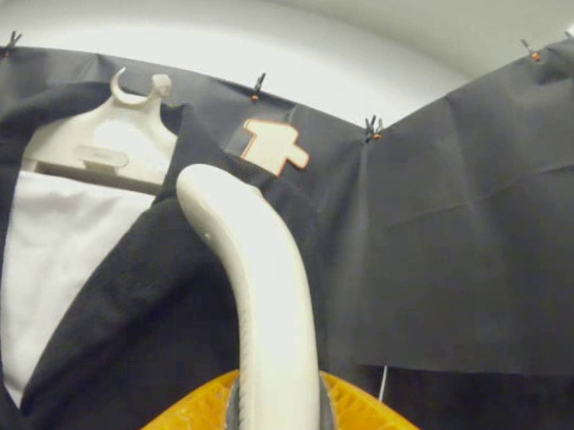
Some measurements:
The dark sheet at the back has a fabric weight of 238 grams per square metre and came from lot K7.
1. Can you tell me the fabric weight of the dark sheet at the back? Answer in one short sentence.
Its fabric weight is 238 grams per square metre.
2. depth check: the dark jacket seen at x=131, y=321 vs the spot seen at x=267, y=321, which is farther
Return JSON.
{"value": "dark jacket"}
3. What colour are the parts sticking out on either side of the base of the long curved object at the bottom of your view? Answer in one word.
Orange
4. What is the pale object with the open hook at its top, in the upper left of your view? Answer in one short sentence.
It is a clothes hanger.
5. the depth at the surface at x=49, y=194? I need it in m. Return JSON.
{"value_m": 0.182}
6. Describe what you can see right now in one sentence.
A dark garment with a white part inside hangs on a pale hanger in front of a clipped-up dark sheet, with a long, curved off-white object rising from the bottom of the view.
